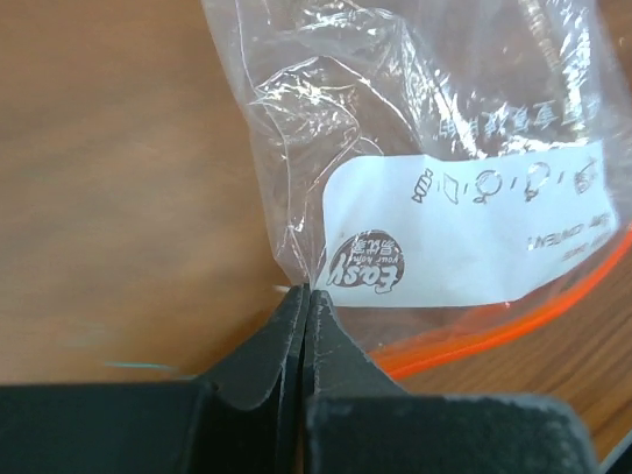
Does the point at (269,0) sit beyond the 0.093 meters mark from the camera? yes
